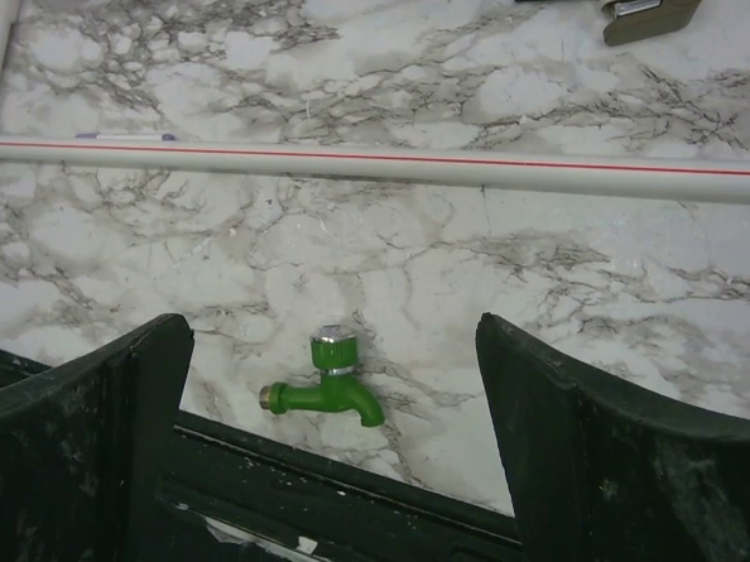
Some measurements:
How far would my fingertips travel in a straight line to get to the green faucet?
Answer:
24.9 centimetres.
